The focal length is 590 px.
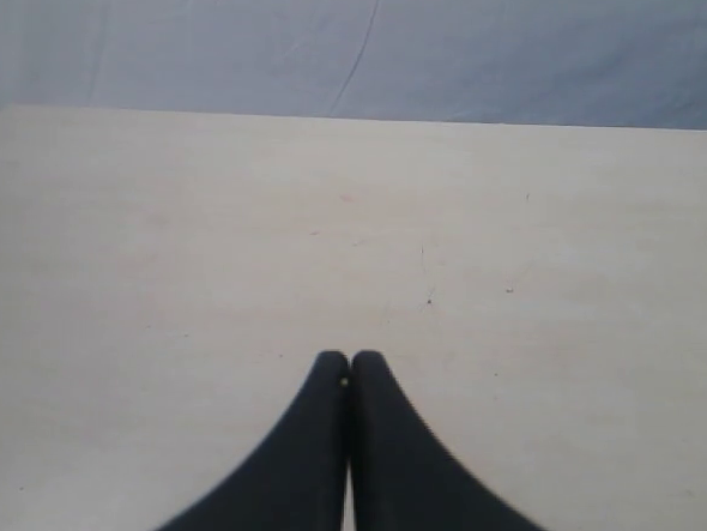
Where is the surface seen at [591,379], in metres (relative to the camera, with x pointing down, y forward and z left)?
(0.066, 0.352, -0.138)

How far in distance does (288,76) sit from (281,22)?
60 mm

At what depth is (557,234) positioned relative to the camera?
47.0 centimetres

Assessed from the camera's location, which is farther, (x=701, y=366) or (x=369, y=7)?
(x=369, y=7)

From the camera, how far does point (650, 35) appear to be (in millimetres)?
673

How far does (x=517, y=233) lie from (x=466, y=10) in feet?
1.040

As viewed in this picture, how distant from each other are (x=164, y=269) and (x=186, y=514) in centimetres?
37.7

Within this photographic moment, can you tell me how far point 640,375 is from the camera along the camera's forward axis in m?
0.355

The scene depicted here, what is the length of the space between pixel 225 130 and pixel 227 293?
278 millimetres

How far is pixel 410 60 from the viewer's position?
0.679 meters

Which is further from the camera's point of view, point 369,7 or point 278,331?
point 369,7

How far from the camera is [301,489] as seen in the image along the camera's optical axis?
72 mm

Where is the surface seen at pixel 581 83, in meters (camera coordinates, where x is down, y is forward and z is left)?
(-0.217, 0.701, -0.272)

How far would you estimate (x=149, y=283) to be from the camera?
0.411m

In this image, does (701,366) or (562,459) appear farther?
(701,366)

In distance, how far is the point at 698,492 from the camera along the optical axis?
11.69 inches

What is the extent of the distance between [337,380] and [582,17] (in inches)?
26.91

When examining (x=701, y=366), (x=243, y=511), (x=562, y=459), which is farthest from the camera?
(x=701, y=366)

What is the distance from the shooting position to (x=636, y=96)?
0.712 meters

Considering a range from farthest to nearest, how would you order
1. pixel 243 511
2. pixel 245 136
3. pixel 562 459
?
1. pixel 245 136
2. pixel 562 459
3. pixel 243 511

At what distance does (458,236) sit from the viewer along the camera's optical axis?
0.461 metres

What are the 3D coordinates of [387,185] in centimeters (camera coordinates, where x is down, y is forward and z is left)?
(-7.2, 52.7, -3.1)

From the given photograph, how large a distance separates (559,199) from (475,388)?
0.240 meters
